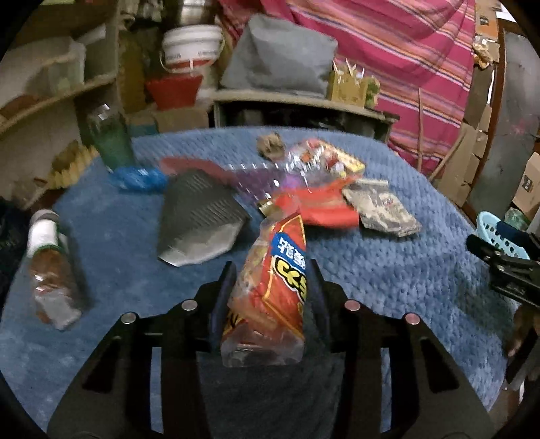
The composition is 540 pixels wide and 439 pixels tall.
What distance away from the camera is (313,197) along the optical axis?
0.21 meters

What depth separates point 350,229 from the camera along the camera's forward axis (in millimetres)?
221

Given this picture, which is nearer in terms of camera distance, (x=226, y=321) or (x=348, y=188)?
(x=226, y=321)

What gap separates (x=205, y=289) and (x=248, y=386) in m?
0.08

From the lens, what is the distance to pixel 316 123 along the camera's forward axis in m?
0.80

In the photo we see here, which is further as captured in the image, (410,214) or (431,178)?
(431,178)

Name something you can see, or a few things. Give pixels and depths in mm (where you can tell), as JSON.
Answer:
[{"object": "blue wrapper", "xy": [138, 179], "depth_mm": 235}, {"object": "grey ribbed sheet", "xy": [199, 220], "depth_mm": 163}, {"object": "plastic bottle", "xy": [51, 270]}, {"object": "orange-red snack bag", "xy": [273, 287], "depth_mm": 97}, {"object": "grey-white packet", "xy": [381, 209], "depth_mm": 247}, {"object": "green bottle", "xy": [110, 135], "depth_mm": 207}]

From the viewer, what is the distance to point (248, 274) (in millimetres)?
107

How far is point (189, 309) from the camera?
7.2 centimetres

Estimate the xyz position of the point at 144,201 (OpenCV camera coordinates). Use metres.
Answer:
(-0.167, -0.019, 0.240)

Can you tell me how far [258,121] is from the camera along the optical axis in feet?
2.75

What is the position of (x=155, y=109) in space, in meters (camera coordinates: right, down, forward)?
(-0.451, -0.415, 0.651)

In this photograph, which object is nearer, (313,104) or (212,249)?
(212,249)

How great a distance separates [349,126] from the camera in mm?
875

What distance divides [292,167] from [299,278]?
19.7 cm

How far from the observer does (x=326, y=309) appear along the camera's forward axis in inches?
2.97

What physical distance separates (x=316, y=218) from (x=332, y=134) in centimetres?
34.6

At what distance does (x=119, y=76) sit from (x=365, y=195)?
83.0 centimetres
